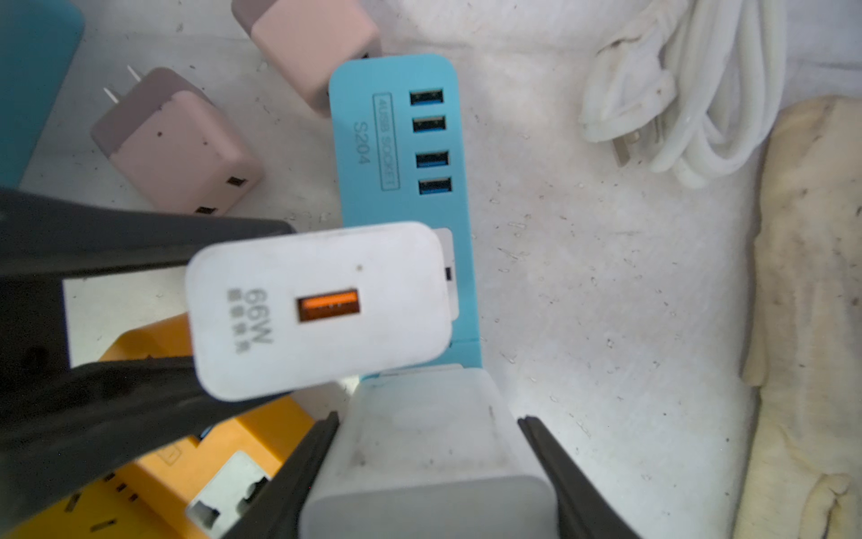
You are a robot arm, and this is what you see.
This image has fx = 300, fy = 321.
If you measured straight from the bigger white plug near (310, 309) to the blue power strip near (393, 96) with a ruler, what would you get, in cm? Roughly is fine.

9 cm

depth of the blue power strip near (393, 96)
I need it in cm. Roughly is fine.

11 cm

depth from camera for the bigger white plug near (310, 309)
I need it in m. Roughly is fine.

0.06 m

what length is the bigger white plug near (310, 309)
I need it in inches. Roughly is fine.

2 in

